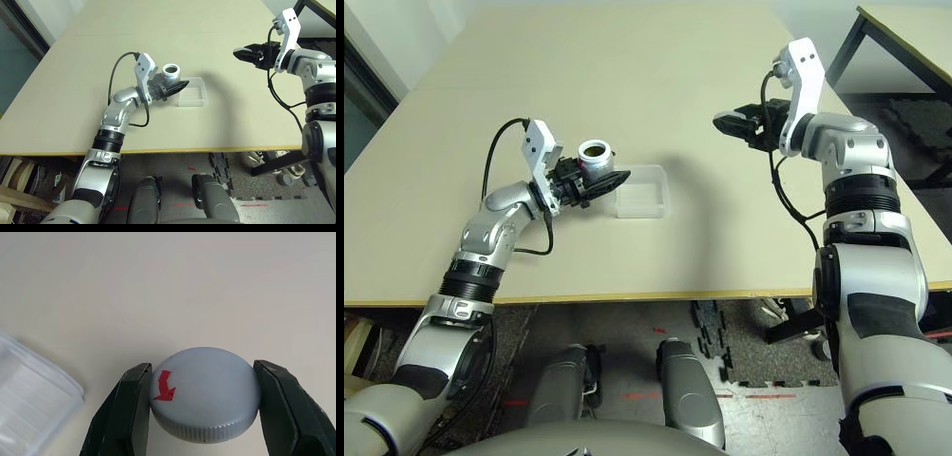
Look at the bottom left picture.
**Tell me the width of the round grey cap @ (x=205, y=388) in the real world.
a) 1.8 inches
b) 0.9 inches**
a

